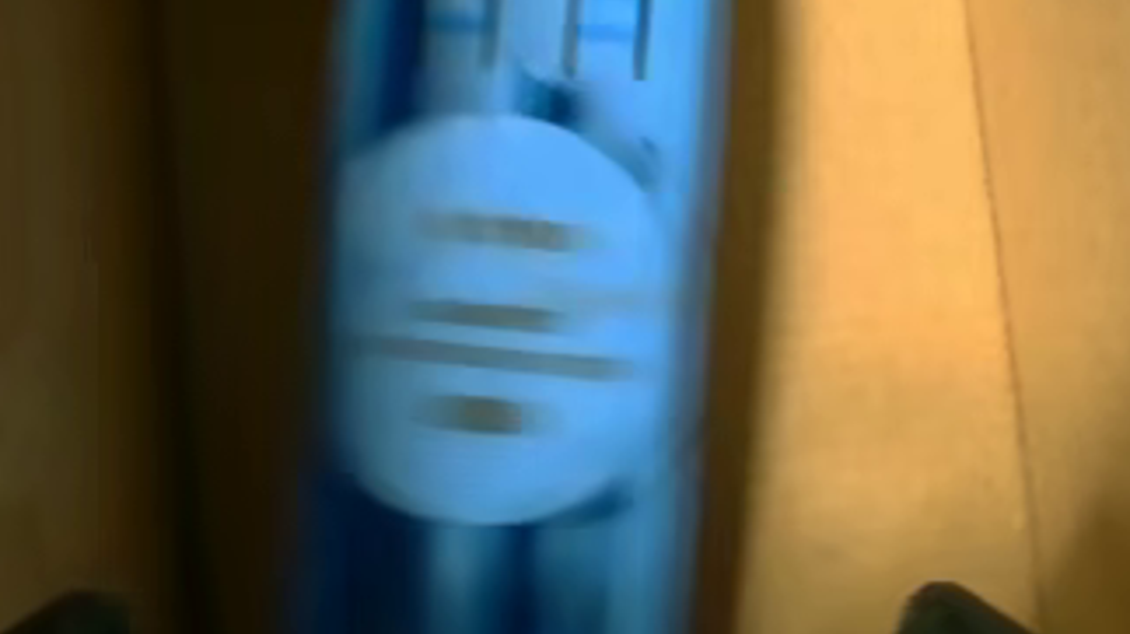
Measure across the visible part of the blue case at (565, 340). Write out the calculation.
True size ~ 5.1 cm
Edges: (326, 323), (703, 351)
Size in pixels = sqrt((703 - 326)**2 + (351 - 323)**2) = 378 px
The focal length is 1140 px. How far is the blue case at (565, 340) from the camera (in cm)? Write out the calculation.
Distance = focal length * true size / size in pixels = 1140 * 5.1 / 378 = 15.4 cm
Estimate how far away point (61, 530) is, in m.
0.128
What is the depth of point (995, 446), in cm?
17.8
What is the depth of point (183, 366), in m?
0.180
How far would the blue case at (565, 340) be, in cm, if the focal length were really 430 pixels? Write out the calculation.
Distance = focal length * true size / size in pixels = 430 * 5.1 / 378 = 5.8 cm
